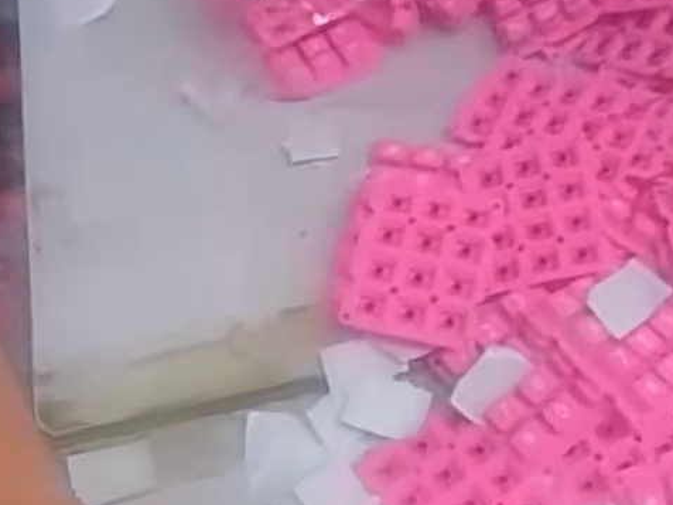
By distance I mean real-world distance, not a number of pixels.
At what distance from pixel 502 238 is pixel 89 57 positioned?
0.706ft

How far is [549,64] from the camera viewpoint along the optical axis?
0.43m

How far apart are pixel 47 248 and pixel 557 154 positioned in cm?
21.0

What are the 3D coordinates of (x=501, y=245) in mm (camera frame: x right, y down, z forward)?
(62, -3, 361)

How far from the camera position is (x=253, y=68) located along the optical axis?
17.08 inches

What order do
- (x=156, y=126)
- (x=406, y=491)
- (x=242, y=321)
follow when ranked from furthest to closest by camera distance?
(x=156, y=126) > (x=242, y=321) > (x=406, y=491)

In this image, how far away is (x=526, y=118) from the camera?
0.39m

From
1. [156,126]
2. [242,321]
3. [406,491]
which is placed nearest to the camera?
[406,491]

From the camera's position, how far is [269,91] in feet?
1.43

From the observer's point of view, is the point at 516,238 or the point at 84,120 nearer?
the point at 516,238

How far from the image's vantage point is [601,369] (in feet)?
1.08

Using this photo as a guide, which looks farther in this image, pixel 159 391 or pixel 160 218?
pixel 160 218

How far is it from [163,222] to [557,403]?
0.18 metres

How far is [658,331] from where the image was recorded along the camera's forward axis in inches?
13.37

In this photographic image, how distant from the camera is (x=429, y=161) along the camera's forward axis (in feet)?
1.31

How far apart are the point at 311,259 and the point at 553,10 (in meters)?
0.15

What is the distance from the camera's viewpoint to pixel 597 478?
0.33 meters

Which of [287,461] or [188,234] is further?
[188,234]

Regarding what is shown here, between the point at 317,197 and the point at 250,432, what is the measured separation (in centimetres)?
10.3

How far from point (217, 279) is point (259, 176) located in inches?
1.97

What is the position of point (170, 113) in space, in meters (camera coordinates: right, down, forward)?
(-0.072, -0.060, 0.428)

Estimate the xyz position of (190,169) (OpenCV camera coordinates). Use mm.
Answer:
(-62, -36, 420)

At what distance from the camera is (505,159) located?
1.245 ft
